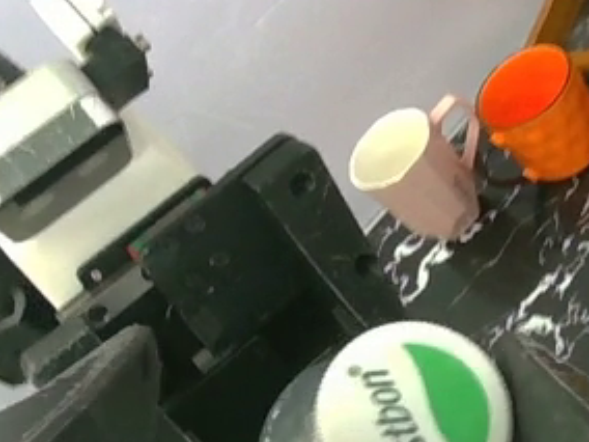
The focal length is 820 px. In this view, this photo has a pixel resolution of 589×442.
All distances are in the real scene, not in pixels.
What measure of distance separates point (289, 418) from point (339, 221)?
76mm

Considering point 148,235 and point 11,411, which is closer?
point 11,411

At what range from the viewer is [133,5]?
2.366 feet

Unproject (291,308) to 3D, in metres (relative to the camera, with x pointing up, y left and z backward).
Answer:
(-0.029, 0.001, -0.268)

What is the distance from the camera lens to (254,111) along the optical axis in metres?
0.805

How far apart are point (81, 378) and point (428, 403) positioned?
0.053 m

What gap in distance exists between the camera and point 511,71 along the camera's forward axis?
0.697m

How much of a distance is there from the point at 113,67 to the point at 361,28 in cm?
62.4

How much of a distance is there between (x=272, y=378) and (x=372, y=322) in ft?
0.142

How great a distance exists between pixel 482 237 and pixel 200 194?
0.524 m

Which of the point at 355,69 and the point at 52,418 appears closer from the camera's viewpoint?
the point at 52,418

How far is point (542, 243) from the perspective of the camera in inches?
26.86

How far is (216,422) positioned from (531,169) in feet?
1.677

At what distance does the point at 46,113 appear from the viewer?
20.7 centimetres

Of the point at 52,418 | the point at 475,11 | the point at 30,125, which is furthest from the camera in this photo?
the point at 475,11

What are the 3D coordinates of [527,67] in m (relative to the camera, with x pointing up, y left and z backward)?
(0.131, -0.200, -0.689)

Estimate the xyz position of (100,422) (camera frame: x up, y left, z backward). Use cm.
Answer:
(-2.8, 2.7, -11.4)

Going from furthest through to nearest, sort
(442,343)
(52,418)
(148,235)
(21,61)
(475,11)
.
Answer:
(475,11), (21,61), (148,235), (442,343), (52,418)

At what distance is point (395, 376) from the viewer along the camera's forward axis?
129 mm

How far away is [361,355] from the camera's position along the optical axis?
0.428 ft

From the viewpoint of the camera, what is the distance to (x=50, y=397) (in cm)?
11.0

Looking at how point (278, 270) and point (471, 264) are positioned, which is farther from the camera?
point (471, 264)

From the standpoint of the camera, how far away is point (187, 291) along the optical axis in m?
0.246
